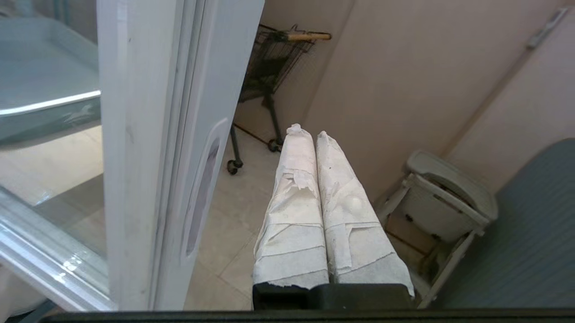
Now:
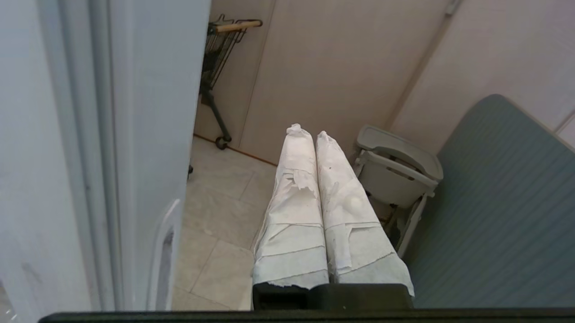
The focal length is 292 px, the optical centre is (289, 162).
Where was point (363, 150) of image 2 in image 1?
[411, 173]
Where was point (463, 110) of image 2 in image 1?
[533, 150]
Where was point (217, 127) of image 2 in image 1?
[272, 129]
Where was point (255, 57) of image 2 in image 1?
[319, 68]
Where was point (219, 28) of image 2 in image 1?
[290, 36]
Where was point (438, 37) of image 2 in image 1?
[514, 69]
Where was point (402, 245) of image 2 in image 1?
[438, 280]
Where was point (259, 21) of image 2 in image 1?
[329, 35]
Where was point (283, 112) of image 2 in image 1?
[337, 124]
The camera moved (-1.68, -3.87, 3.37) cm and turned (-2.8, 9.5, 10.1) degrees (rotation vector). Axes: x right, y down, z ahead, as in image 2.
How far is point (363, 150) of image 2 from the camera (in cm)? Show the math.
In image 1: (411, 173)
Lens distortion: small
Without the rotation = (411, 173) rotated by (2.8, -9.5, -10.1) degrees = (356, 142)
Shift in y = 142 - 150 = -8 px, too small to triangulate
Estimated depth ≈ 135.9 cm
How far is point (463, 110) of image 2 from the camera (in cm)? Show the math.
In image 1: (533, 150)
Lens distortion: small
Without the rotation = (533, 150) rotated by (2.8, -9.5, -10.1) degrees = (455, 104)
Shift in x = 455 - 463 = -8 px, too small to triangulate
Estimated depth ≈ 155.2 cm
